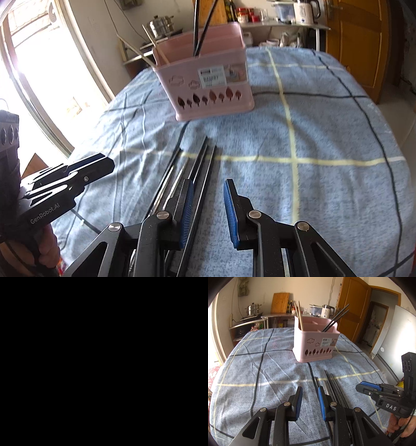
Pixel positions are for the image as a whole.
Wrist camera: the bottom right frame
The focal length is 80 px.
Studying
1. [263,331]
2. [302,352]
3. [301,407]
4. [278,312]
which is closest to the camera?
[301,407]

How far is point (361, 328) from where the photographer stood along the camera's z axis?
146.5cm

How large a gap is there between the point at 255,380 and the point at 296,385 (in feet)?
0.396

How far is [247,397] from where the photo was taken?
0.142 metres

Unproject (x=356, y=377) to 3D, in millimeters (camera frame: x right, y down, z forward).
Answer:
(163, 33, 256)

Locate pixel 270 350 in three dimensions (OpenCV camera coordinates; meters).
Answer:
(-0.162, -0.070, 0.287)

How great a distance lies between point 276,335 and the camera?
395 millimetres

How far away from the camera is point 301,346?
235mm

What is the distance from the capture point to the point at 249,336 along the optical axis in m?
0.375

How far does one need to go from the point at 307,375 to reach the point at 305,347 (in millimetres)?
86

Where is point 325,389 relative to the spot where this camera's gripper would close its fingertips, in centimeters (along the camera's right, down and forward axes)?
(3.9, 2.3, 7.5)

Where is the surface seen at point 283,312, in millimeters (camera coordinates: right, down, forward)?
(-506, -1034, 1146)

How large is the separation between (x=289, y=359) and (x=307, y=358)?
63mm

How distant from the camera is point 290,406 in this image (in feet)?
0.249

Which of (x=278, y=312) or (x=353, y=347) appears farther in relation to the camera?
(x=278, y=312)

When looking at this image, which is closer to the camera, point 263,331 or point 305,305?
point 263,331

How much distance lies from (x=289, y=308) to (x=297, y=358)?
56.33 inches

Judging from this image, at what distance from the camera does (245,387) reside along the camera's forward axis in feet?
0.521

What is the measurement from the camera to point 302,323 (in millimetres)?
198

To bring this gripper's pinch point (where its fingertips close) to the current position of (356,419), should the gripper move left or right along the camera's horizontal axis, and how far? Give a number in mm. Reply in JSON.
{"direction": "right", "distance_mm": 41}

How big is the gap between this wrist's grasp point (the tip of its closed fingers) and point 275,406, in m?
0.095

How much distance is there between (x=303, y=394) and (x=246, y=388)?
159 mm

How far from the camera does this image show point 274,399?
0.526 feet

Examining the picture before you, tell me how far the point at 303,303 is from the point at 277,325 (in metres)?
0.666

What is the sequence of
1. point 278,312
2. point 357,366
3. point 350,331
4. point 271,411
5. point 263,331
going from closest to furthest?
point 271,411, point 357,366, point 263,331, point 278,312, point 350,331

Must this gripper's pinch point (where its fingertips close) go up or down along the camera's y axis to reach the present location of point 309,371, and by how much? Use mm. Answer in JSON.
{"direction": "up", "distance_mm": 26}
